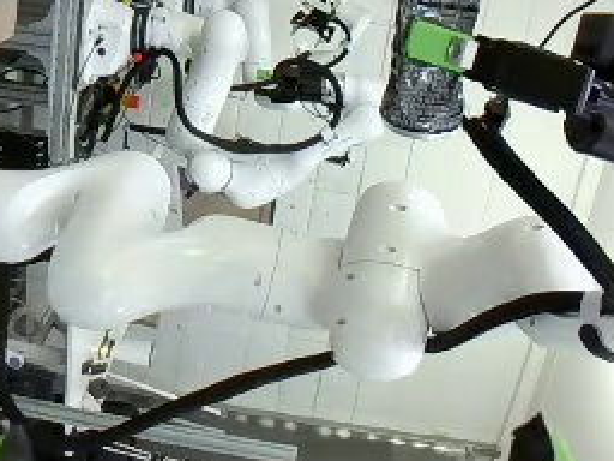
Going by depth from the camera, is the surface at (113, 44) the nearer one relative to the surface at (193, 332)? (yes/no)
Yes.
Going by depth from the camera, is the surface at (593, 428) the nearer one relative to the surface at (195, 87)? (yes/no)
No.
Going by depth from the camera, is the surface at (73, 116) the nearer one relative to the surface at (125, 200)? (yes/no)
No.
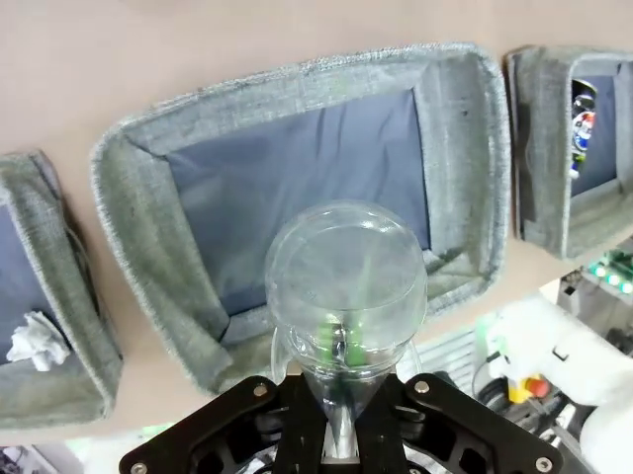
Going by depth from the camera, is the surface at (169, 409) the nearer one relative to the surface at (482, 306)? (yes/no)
Yes.
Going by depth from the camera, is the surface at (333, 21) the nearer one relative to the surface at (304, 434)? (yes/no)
No.
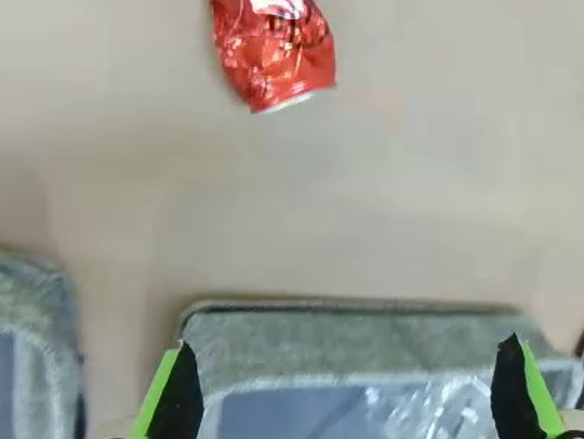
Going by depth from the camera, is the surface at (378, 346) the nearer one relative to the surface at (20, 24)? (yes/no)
No.
